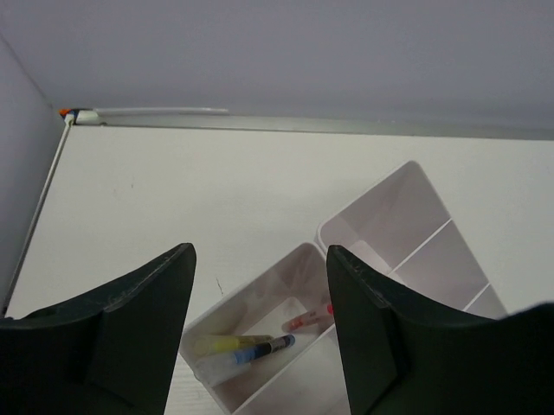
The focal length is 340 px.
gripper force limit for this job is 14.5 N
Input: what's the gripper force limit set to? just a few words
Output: 14.5 N
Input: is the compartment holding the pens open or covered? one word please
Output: open
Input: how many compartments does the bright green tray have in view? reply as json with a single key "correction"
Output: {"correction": "the tray isn't bright green, it's white"}
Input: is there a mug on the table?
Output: no, there's no mug in view.
Input: Determine whether the blue-tipped pen at (264, 349) or the yellow highlighter at (227, 343) is closer to the gripper's fingertip.
Output: the yellow highlighter
